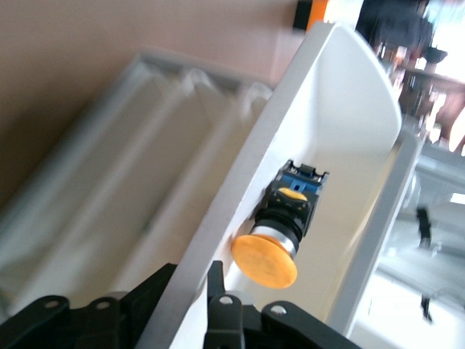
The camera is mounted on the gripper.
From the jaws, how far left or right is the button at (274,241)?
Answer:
5 cm right.
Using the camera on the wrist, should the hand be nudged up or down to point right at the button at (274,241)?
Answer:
Up.
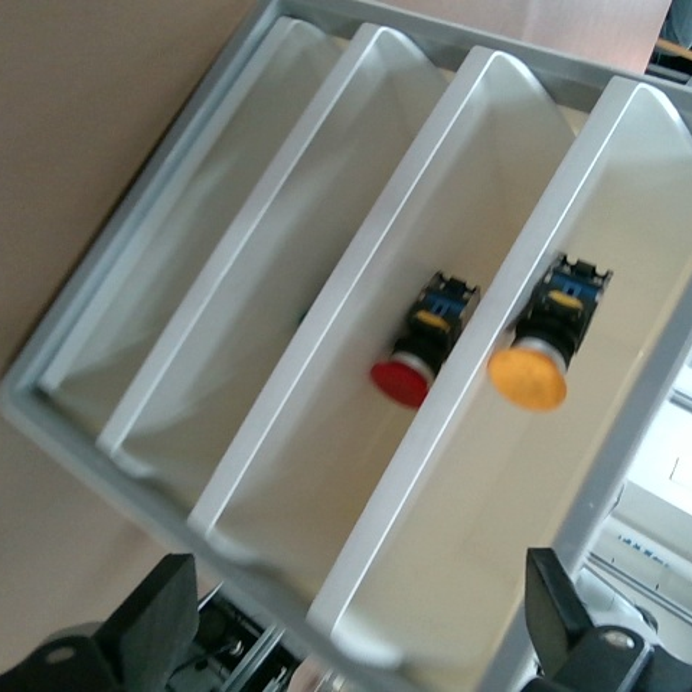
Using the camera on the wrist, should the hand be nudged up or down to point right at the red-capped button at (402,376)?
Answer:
Up.
